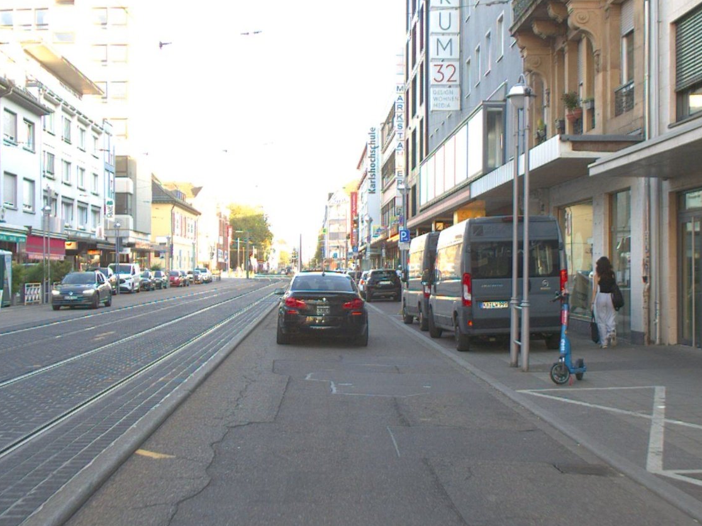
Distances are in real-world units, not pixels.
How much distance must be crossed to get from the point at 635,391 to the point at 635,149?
511cm

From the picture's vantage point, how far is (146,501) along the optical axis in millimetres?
6709

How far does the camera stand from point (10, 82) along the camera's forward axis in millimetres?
57238

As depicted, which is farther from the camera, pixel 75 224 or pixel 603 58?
pixel 75 224

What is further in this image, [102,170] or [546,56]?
[102,170]

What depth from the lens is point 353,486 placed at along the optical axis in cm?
747

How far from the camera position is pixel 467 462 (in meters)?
8.57

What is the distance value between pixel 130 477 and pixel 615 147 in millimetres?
15188

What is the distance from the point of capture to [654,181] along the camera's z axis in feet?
66.5

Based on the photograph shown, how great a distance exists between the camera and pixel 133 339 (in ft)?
71.4

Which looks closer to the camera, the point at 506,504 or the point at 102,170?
the point at 506,504

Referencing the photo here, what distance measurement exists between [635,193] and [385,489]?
15103 millimetres

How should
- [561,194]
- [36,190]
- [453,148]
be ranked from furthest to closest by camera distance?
[36,190] > [453,148] > [561,194]

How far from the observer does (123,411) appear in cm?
1055

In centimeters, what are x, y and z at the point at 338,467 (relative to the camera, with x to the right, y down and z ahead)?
(-10, 157, 819)

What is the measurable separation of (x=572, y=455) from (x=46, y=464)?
14.8 feet

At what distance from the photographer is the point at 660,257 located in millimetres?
19645

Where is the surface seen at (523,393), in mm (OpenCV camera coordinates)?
(2258, 1640, 13395)

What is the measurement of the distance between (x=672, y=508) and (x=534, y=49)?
75.0 ft

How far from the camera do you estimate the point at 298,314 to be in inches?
781

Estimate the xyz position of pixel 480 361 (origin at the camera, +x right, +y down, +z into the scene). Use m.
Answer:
(2.26, 1.64, 17.75)

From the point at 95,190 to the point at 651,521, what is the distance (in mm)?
74885

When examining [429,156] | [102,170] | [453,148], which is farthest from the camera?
[102,170]
